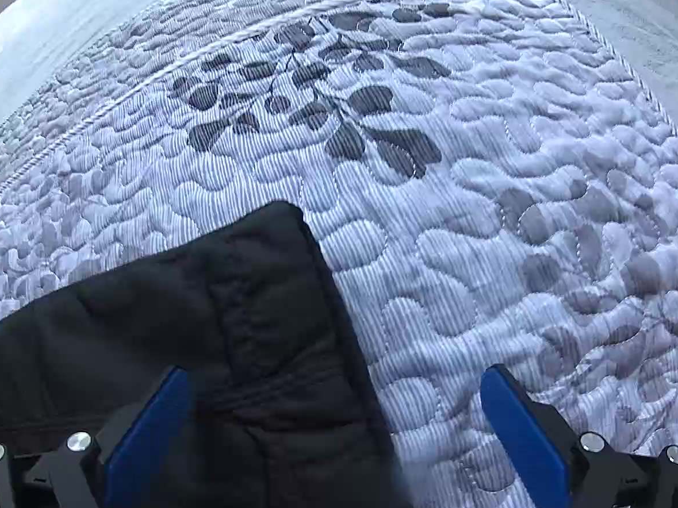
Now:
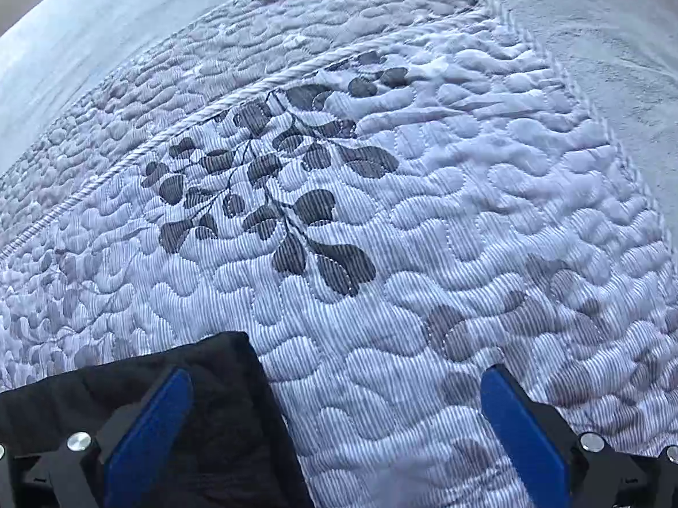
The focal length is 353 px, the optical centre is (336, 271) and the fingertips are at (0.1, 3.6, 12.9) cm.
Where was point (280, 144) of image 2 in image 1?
[326, 55]
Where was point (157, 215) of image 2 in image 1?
[186, 120]
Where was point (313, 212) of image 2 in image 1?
[369, 104]
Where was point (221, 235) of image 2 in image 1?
[263, 129]
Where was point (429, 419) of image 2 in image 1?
[513, 308]
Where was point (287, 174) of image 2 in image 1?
[337, 76]
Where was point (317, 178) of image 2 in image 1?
[371, 77]
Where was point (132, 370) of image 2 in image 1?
[142, 270]
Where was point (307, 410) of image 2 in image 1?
[373, 301]
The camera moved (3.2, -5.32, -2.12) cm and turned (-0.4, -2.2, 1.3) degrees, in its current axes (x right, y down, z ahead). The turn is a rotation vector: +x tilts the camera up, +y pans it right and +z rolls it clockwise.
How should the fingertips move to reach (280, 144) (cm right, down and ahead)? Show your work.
Match in image 1: (326, 55)
Lens distortion: too large to triangulate
Estimated depth ~ 20.3 cm
Right of the camera ~ -3.4 cm
Down from the camera ~ -7.7 cm
Offset = (right, down, depth) - fingertips = (-3.4, -7.7, 20.3) - (0.1, 3.6, 12.9) = (-3.5, -11.3, 7.4) cm
Is that point where the fingertips would close? no
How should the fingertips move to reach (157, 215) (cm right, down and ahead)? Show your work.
Match in image 1: (186, 120)
Lens distortion: too large to triangulate
Estimated depth ~ 20.8 cm
Right of the camera ~ -11.7 cm
Down from the camera ~ -3.7 cm
Offset = (right, down, depth) - fingertips = (-11.7, -3.7, 20.8) - (0.1, 3.6, 12.9) = (-11.8, -7.3, 7.9) cm
Is that point where the fingertips would close? no
